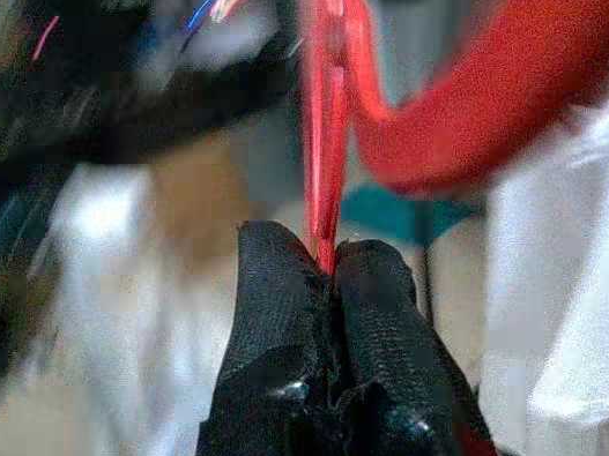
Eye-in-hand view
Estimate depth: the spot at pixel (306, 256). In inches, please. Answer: Close to 3.4 inches.
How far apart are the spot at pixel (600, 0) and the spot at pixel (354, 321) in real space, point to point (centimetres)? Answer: Best guess: 5.5 centimetres.
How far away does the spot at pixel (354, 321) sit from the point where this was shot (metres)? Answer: The camera is 0.067 metres from the spot at pixel (354, 321).
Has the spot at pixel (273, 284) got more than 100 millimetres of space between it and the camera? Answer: No
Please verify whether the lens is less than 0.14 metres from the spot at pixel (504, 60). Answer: Yes
